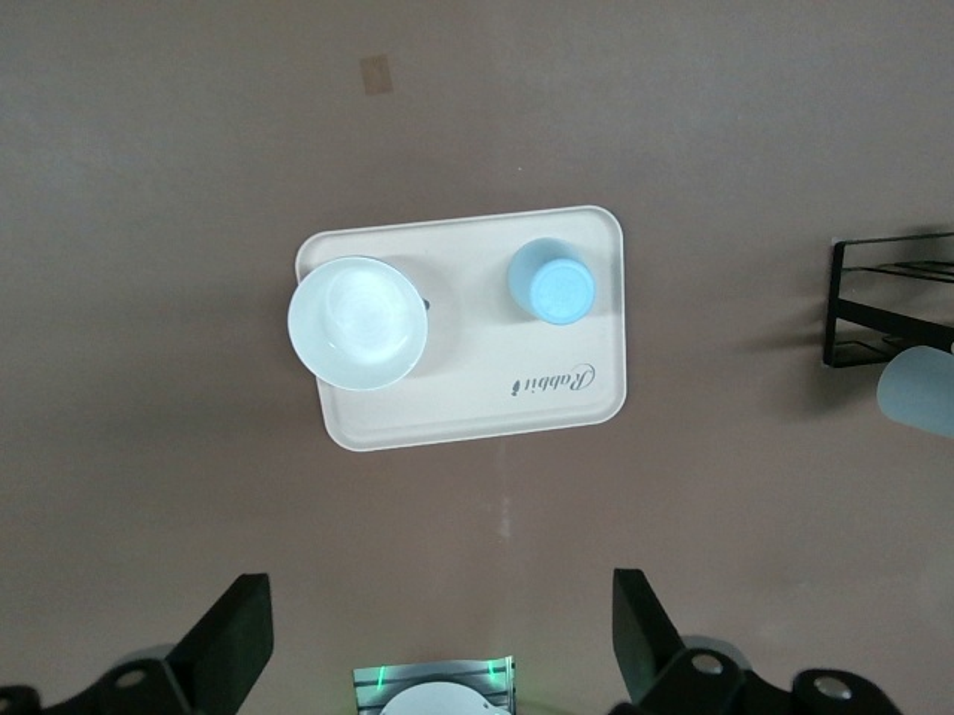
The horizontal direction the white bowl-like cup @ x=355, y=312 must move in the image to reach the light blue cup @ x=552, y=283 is right.
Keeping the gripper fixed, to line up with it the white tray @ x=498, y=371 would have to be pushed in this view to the left.
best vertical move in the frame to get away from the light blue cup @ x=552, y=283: down
